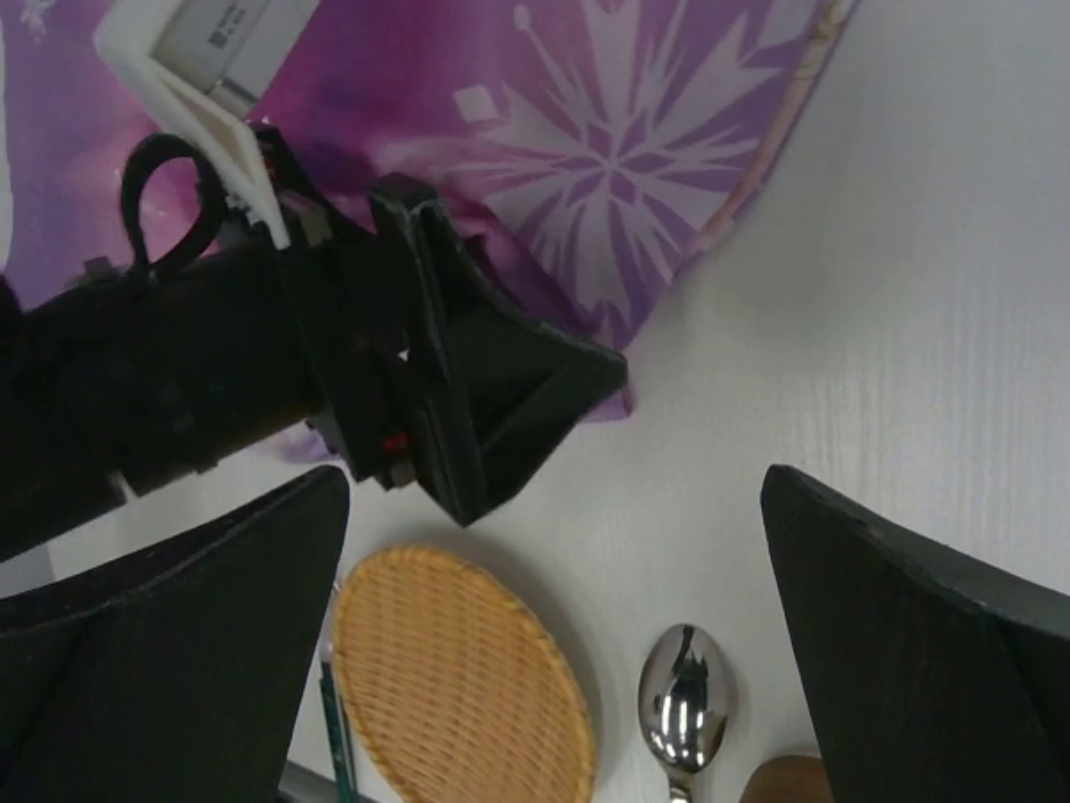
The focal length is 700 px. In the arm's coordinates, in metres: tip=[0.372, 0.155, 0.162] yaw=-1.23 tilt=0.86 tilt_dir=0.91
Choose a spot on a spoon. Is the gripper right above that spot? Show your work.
Spoon: at (683, 687)
Going straight down, the gripper lands at: (750, 377)
Error right in the image ≈ -0.021 m
Error up in the image ≈ -0.141 m
Image right, in the arm's axes = (cos(yaw), sin(yaw)) = (cos(-1.23), sin(-1.23)) = (0.334, -0.942)
Image up, in the arm's axes = (-sin(yaw), cos(yaw)) = (0.942, 0.334)
Move = error right × image right + error up × image up = -0.021 × (0.334, -0.942) + (-0.141) × (0.942, 0.334) = (-0.140, -0.027) m
Goal = tip + move = (0.372, 0.155) + (-0.140, -0.027) = (0.232, 0.128) m
Length of the move = √((-0.140)² + (-0.027)²) = 0.143 m
Lined up (within 0.02 m)? 0.143 ≥ 0.02, so no
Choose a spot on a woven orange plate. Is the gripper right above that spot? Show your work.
Woven orange plate: at (466, 705)
Going straight down, the gripper lands at: (750, 377)
Error right in the image ≈ -0.149 m
Error up in the image ≈ -0.202 m
Image right, in the arm's axes = (cos(yaw), sin(yaw)) = (cos(-1.23), sin(-1.23)) = (0.334, -0.942)
Image up, in the arm's axes = (-sin(yaw), cos(yaw)) = (0.942, 0.334)
Move = error right × image right + error up × image up = -0.149 × (0.334, -0.942) + (-0.202) × (0.942, 0.334) = (-0.240, 0.073) m
Goal = tip + move = (0.372, 0.155) + (-0.240, 0.073) = (0.132, 0.228) m
Length of the move = √((-0.240)² + 0.073²) = 0.251 m
Lined up (within 0.02 m)? 0.251 ≥ 0.02, so no
